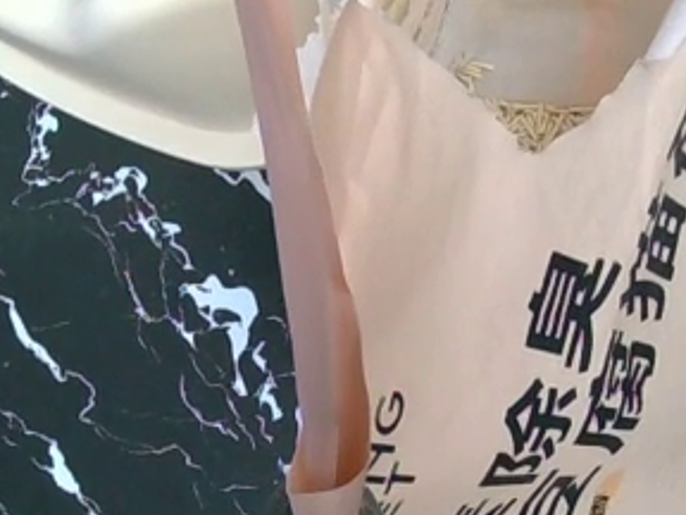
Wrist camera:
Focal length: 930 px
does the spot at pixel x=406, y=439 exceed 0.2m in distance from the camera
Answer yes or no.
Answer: No.
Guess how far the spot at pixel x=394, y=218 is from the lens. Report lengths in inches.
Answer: Estimated at 5.5in.
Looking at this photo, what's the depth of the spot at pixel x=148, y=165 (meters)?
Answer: Roughly 0.444m.
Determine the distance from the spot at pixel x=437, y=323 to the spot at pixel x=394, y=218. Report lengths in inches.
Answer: approx 0.9in
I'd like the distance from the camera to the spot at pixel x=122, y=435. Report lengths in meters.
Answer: I'd say 0.447m.
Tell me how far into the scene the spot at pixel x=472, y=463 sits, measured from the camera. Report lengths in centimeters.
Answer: The spot at pixel x=472, y=463 sits about 16.9cm away.
